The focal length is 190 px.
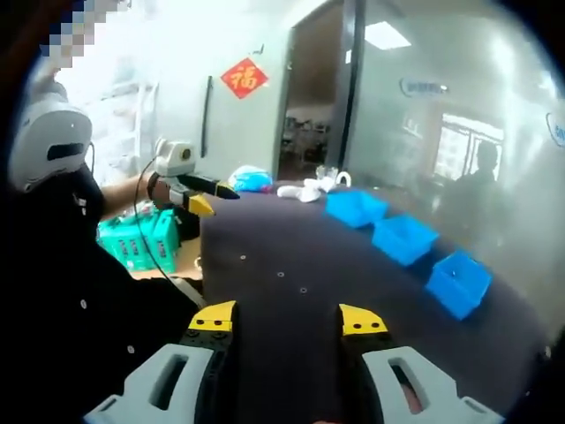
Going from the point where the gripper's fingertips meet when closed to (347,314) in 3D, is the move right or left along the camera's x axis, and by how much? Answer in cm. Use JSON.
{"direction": "right", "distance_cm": 1.9}

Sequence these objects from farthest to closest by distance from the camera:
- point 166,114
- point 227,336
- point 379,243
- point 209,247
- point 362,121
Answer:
point 166,114 → point 362,121 → point 379,243 → point 209,247 → point 227,336

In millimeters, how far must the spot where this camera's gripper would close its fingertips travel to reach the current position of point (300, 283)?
156

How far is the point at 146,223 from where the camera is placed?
3.524ft

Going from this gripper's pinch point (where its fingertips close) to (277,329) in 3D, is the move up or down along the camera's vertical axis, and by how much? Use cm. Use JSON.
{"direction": "down", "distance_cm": 8.0}

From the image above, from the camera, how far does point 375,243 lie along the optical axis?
396 millimetres

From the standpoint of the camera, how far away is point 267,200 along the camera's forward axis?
570 mm

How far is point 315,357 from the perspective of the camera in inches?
6.58

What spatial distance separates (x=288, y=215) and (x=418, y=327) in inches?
15.52

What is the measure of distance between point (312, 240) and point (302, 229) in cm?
4.8

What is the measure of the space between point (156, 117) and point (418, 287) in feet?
6.932

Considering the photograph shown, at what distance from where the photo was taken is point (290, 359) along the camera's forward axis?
0.164 m

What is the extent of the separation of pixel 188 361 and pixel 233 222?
392mm

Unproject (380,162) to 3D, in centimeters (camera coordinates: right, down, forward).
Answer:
(39.6, -24.7, 75.2)

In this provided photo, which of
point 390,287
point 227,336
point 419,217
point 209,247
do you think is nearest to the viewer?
point 227,336

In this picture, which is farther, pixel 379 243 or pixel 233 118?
pixel 233 118

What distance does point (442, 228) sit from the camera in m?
0.507

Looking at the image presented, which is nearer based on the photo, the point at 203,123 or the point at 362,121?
the point at 362,121

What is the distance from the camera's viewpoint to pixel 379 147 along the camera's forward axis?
2.432 feet

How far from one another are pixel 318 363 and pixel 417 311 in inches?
7.21

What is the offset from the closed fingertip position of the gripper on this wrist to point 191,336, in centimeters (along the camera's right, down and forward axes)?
(-5.7, -0.2, -6.5)

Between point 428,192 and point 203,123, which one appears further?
point 203,123

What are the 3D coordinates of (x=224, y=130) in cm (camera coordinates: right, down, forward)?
(-62.6, -81.5, 152.6)

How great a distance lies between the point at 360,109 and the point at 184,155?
0.854 meters

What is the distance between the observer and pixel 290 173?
181.0cm

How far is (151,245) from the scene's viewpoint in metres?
1.011

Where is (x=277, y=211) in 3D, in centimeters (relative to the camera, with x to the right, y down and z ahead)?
(-3.9, -1.7, 50.5)
